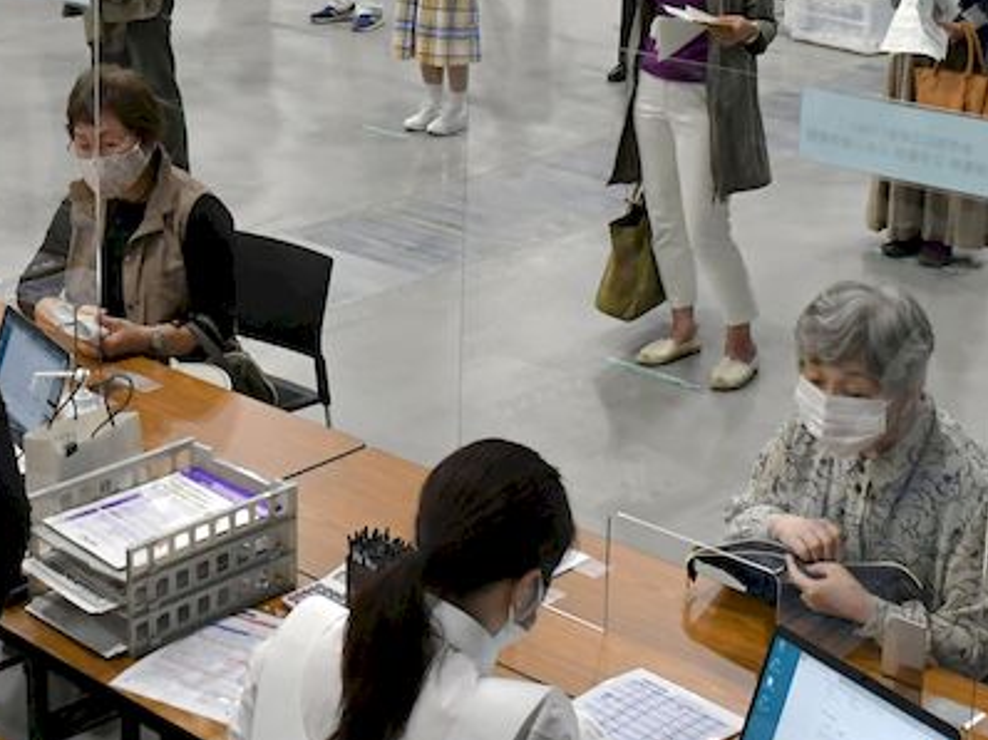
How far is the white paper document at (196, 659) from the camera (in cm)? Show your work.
Edge pixels: (254, 609), (201, 719)
Physical size ≈ 20.8 cm
Size in the image = √((254 - 201)² + (719 - 609)²) = 122 px
Focal length ≈ 2060 px
Distance from the camera = focal length · physical size / size in the image = 2060 · 20.8 / 122 = 351.2 cm
